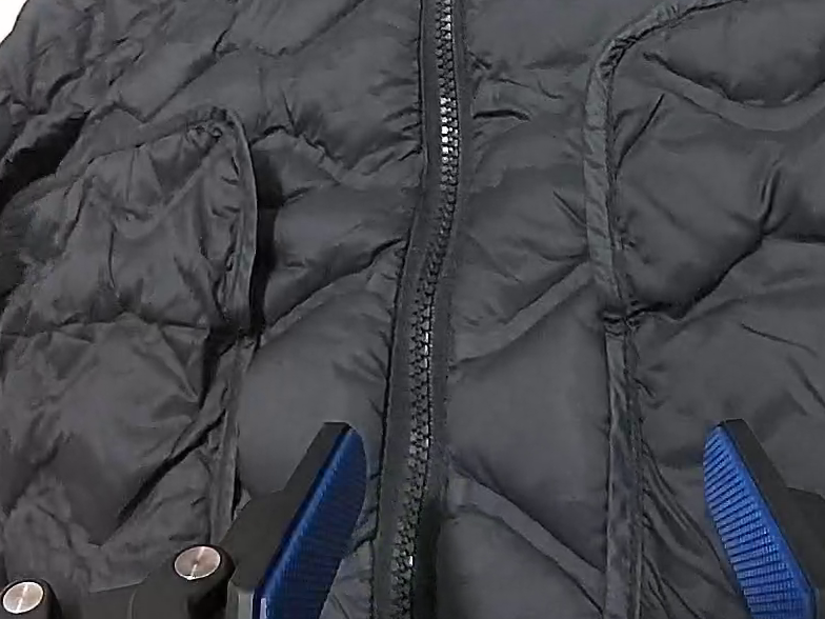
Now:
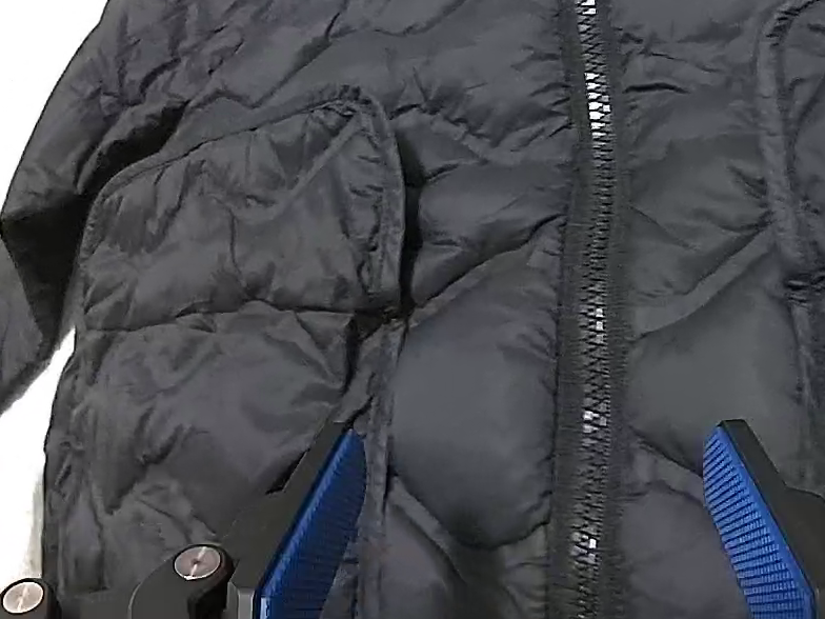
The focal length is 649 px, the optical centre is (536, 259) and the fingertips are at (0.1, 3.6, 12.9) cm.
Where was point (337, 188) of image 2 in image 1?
[200, 207]
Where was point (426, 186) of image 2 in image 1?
[283, 208]
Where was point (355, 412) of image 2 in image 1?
[208, 425]
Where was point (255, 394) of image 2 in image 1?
[123, 403]
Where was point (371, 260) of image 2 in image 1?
[226, 279]
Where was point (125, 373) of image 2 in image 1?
[20, 378]
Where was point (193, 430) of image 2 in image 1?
[71, 435]
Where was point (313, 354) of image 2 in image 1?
[174, 367]
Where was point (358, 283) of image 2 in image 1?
[213, 302]
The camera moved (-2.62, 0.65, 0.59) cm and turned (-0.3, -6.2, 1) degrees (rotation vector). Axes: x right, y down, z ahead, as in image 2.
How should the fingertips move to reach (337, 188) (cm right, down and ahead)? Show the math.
Match in image 1: (200, 207)
Lens distortion: too large to triangulate
Depth by eye ≈ 20.8 cm
Right of the camera ≈ -6.6 cm
Down from the camera ≈ -2.4 cm
Offset = (right, down, depth) − fingertips = (-6.6, -2.4, 20.8) − (0.1, 3.6, 12.9) = (-6.7, -6.0, 7.9) cm
Between the fingers? no
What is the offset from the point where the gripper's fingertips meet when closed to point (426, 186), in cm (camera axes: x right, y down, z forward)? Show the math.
Match in image 1: (283, 208)
Lens distortion: too large to triangulate
Depth by eye ≈ 19.9 cm
Right of the camera = (x − centre x) × depth ÷ focal length = (426 − 536) × 19.9 ÷ 649 = -3.4 cm
Down from the camera = (y − centre y) × depth ÷ focal length = (186 − 259) × 19.9 ÷ 649 = -2.2 cm
Offset = (right, down, depth) − fingertips = (-3.4, -2.2, 19.9) − (0.1, 3.6, 12.9) = (-3.5, -5.8, 7.0) cm
Between the fingers? no
